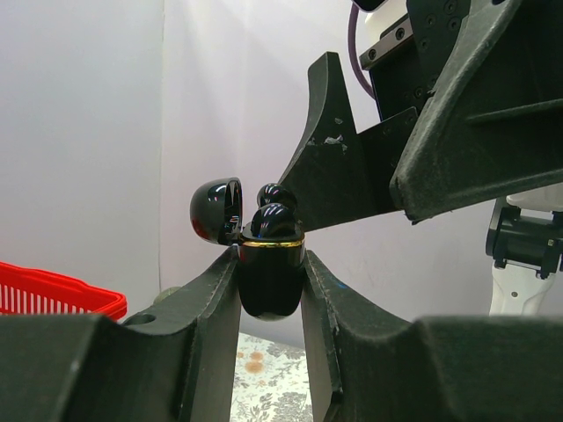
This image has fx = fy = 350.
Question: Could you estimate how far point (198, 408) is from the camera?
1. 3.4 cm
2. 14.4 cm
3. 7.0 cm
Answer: 3. 7.0 cm

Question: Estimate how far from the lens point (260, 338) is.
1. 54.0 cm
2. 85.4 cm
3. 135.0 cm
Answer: 2. 85.4 cm

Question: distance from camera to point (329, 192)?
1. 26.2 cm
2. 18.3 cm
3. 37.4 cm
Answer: 2. 18.3 cm

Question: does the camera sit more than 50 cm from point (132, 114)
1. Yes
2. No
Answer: 1. Yes

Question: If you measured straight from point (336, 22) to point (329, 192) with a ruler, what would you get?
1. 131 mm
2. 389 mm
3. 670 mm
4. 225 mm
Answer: 3. 670 mm

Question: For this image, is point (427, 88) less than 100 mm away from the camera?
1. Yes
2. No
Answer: 2. No

